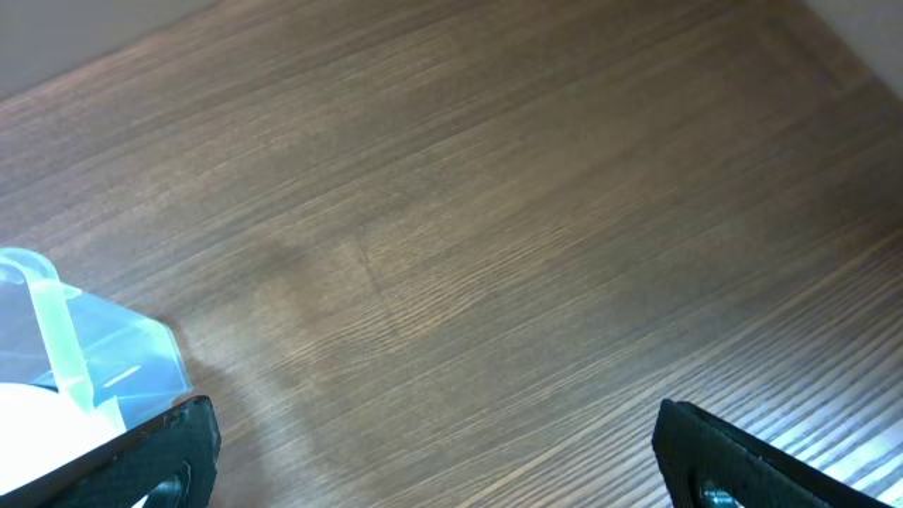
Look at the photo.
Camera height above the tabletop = 36.4 centimetres
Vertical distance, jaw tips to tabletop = 26.3 centimetres
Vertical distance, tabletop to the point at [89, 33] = 2.5 centimetres
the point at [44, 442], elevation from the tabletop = 6.8 centimetres
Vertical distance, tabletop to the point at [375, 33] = 0.0 centimetres
